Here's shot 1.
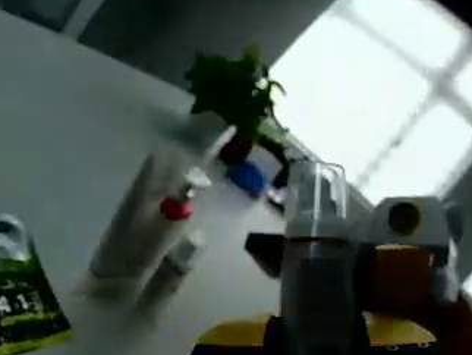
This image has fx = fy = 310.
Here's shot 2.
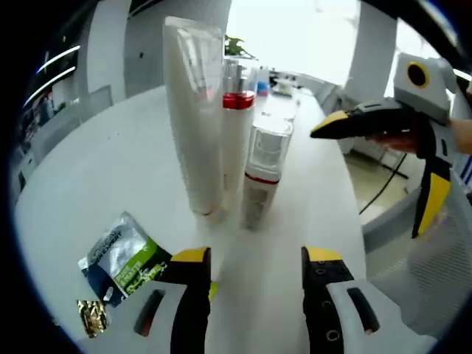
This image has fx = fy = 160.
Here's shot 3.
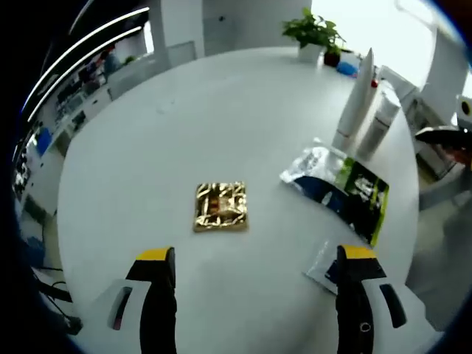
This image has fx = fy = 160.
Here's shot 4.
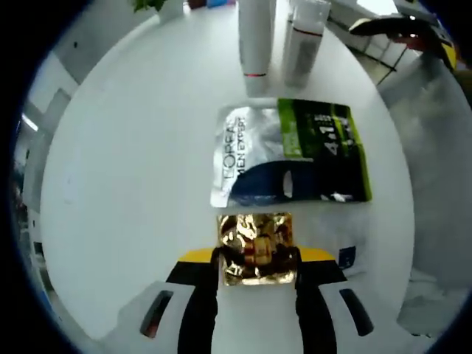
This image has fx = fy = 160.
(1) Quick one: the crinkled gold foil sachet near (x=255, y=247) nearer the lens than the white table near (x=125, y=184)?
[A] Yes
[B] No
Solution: [A]
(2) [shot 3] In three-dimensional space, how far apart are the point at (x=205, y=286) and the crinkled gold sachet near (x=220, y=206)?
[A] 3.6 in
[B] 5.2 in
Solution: [A]
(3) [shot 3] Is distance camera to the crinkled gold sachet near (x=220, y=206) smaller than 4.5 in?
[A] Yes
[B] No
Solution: [B]
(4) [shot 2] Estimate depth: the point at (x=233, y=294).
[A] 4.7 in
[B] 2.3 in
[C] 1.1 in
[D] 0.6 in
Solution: [A]
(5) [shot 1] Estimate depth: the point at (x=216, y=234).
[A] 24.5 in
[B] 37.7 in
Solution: [A]
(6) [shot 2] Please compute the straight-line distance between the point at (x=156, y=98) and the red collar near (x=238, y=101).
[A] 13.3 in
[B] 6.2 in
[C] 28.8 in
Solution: [C]
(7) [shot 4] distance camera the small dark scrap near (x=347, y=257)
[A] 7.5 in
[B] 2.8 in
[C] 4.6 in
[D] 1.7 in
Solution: [C]
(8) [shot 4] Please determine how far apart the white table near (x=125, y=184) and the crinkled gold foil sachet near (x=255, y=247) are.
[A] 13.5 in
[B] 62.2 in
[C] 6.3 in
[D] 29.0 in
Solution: [C]
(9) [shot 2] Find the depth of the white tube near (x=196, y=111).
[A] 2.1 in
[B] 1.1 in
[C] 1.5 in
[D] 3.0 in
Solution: [D]
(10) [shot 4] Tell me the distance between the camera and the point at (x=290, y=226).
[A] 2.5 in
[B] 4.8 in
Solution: [B]
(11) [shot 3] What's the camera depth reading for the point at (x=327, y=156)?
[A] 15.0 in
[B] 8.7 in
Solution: [B]
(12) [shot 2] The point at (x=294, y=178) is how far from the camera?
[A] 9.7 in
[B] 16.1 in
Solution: [A]
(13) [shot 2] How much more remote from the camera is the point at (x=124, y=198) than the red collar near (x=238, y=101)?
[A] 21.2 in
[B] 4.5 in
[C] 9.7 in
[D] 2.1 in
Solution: [D]
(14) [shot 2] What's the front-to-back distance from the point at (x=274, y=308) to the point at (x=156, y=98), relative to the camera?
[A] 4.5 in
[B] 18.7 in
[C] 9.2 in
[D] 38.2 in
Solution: [B]
